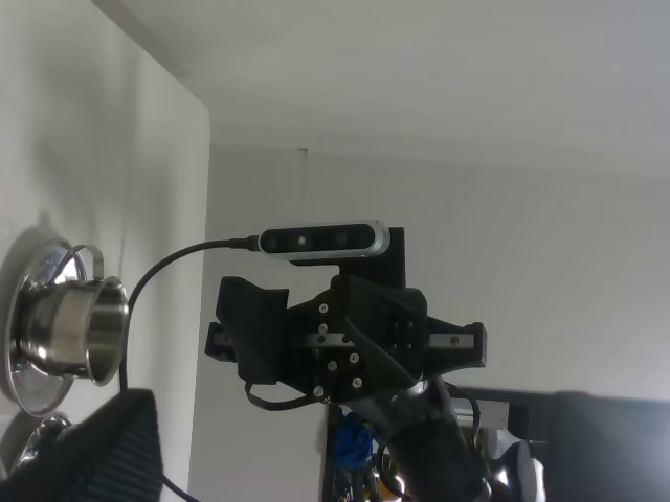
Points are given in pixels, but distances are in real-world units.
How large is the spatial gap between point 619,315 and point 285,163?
402 mm

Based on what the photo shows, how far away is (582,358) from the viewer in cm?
70.8

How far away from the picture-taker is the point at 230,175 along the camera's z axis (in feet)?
2.115

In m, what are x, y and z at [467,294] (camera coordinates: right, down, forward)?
(0.137, 0.043, 0.689)

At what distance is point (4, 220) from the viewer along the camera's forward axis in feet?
0.732

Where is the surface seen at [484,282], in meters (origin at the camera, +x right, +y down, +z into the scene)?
(0.155, 0.030, 0.690)

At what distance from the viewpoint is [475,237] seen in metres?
0.685

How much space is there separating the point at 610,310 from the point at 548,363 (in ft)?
0.298

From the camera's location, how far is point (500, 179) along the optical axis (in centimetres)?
68.1

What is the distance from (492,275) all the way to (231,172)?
0.980ft

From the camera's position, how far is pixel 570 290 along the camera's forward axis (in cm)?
70.1

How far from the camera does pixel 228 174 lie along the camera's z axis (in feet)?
2.114

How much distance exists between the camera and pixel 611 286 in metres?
0.703

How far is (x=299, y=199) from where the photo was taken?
2.144 feet

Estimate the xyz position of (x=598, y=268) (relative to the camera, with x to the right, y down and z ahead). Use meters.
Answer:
(0.282, 0.014, 0.701)
